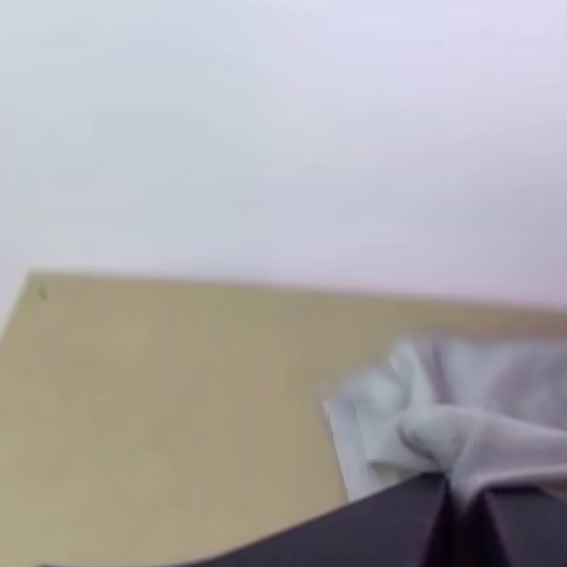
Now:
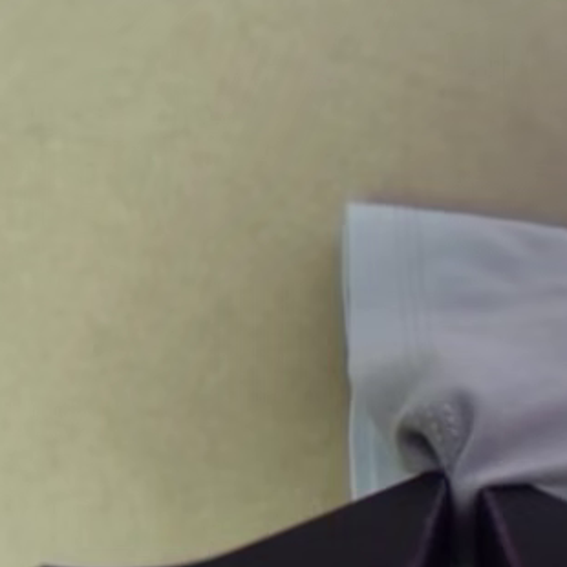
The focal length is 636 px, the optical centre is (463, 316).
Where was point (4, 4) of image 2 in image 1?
[147, 413]
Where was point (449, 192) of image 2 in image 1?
hidden
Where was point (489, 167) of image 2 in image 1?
hidden
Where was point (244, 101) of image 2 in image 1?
[297, 470]
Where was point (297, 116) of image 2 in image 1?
[326, 475]
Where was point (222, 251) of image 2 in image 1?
hidden
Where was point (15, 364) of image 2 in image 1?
out of view
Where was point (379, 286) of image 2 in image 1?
hidden
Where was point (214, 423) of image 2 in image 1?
out of view
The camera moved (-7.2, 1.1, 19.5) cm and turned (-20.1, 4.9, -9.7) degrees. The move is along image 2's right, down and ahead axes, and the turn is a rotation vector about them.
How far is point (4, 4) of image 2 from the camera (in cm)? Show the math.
Same point in image 1: (147, 413)
Lens distortion: too large to triangulate
Depth ≈ 17.1 cm
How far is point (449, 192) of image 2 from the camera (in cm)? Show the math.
Same point in image 1: hidden, so can't triangulate
Depth ≈ 20.8 cm
